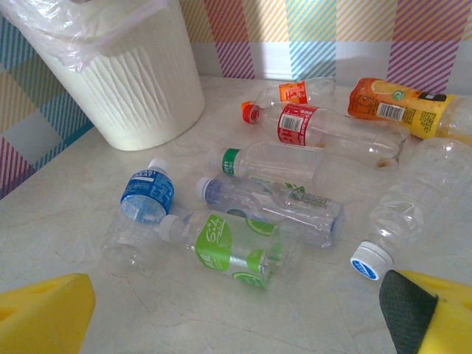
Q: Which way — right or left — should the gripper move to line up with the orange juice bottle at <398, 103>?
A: Right
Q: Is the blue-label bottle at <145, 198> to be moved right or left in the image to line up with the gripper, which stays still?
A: Right
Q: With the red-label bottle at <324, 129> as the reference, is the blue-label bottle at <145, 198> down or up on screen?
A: Down
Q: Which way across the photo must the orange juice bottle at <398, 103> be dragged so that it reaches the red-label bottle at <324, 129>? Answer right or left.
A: Left
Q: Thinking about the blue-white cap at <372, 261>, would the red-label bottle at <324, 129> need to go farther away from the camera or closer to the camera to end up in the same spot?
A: Closer
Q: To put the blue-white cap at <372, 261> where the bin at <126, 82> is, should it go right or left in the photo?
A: Left
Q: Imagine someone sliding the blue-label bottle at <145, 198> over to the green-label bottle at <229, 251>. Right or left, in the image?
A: Right
